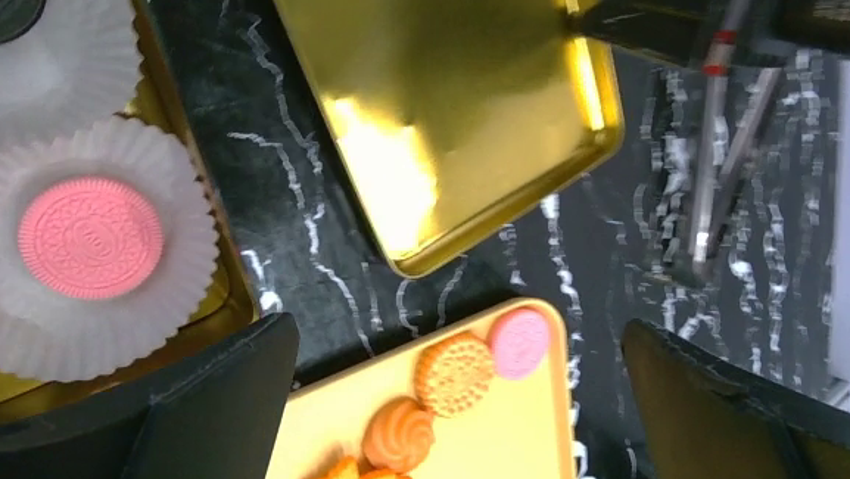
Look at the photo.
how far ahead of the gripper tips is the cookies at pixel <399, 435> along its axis 4 centimetres
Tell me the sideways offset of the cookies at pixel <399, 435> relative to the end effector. Left 3 centimetres
